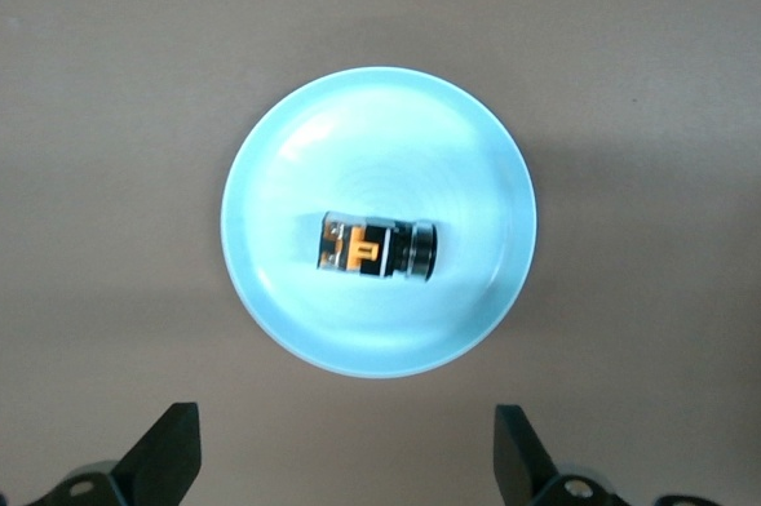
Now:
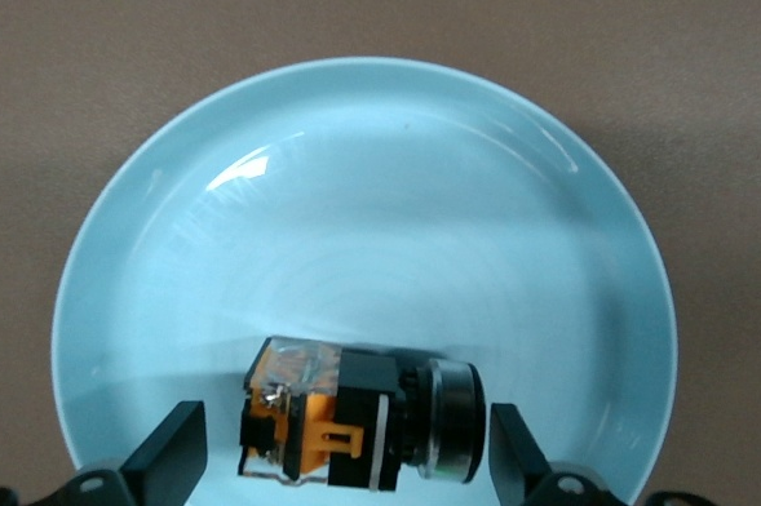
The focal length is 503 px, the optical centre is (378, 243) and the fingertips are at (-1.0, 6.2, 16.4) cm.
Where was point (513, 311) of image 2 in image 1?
[457, 202]
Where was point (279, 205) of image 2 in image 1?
[337, 142]
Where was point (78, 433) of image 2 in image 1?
[233, 249]
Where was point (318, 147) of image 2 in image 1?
[359, 113]
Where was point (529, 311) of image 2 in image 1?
[466, 204]
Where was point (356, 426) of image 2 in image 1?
[374, 243]
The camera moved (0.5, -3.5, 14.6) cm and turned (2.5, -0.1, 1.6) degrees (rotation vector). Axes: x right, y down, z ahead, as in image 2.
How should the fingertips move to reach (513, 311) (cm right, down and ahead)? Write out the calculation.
In image 1: (457, 202)
Lens distortion: small
Corrected for the turn = (457, 202) rotated by (-2.5, 0.1, -1.6) degrees = (457, 222)
Shift in y = 222 - 311 = -89 px
Pixels from centre = 222 - 243 = -21 px
Depth = (focal length * move down - pixels from centre * move ahead) / shift = (503 * (-3.5) - (-21) * 14.6) / (-89) = (-1760.5 - (-306.6)) / (-89) = -1453.9 / (-89) = 16.3 cm
Right of the camera = (x - centre x) * depth / focal length = (513 - 378) * 16.3 / 503 = 4.4 cm
Down from the camera = (y - centre y) * depth / focal length = (311 - 243) * 16.3 / 503 = 2.2 cm
Offset = (right, down, depth) - fingertips = (4.4, 2.2, 16.3) - (-1.0, 6.2, 16.4) = (5.4, -4.0, -0.1) cm
Would the fingertips close on that exact spot? no
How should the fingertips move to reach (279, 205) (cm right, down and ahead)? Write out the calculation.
In image 1: (337, 142)
Lens distortion: small
Corrected for the turn = (337, 142) rotated by (-2.5, 0.1, -1.6) degrees = (336, 166)
Shift in x = 336 - 279 = 57 px
Pixels from centre = 336 - 378 = -42 px
Depth = (focal length * move right - pixels from centre * move ahead) / shift = (503 * 0.5 - (-42) * 14.6) / 57 = (251.5 - (-613.2)) / 57 = 864.7 / 57 = 15.2 cm
Right of the camera = (x - centre x) * depth / focal length = (279 - 378) * 15.2 / 503 = -3.0 cm
Down from the camera = (y - centre y) * depth / focal length = (205 - 243) * 15.2 / 503 = -1.1 cm
Offset = (right, down, depth) - fingertips = (-3.0, -1.1, 15.2) - (-1.0, 6.2, 16.4) = (-2.0, -7.3, -1.2) cm
Would the fingertips close on that exact spot? no
